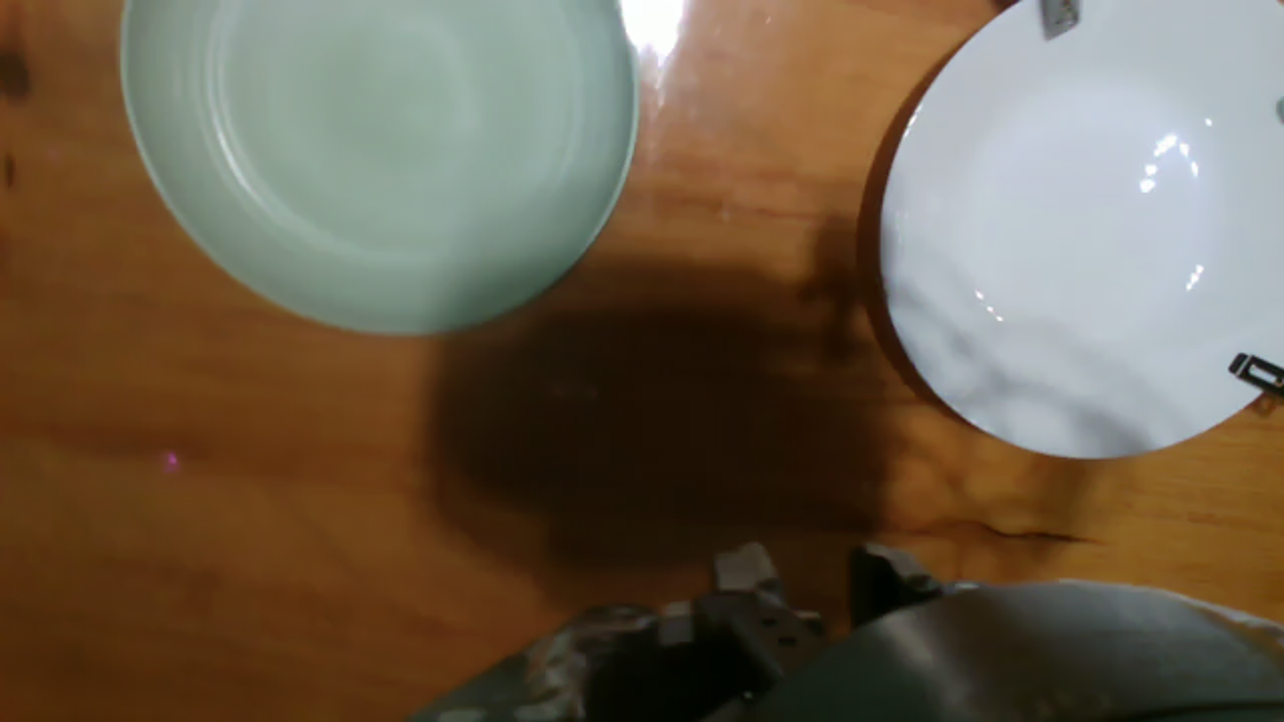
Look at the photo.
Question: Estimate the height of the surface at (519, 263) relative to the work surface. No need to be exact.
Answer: It's 2 centimeters up.

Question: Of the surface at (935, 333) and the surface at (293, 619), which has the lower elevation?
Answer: The surface at (293, 619) is lower.

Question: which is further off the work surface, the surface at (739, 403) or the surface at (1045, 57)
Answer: The surface at (1045, 57) is higher.

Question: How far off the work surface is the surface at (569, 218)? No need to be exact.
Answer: Its height is 2 centimeters.

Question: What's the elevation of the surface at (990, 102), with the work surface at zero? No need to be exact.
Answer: It's 2 centimeters up.

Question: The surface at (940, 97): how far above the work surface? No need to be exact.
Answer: It's 3 centimeters up.

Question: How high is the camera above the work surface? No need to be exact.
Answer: It's 41 centimeters up.

